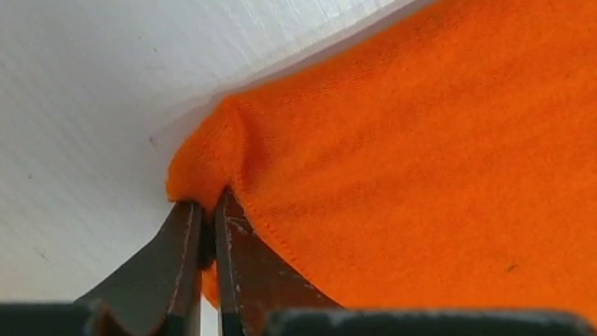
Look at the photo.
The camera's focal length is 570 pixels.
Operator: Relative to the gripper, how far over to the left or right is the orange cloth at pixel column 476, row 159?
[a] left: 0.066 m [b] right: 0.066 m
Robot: b
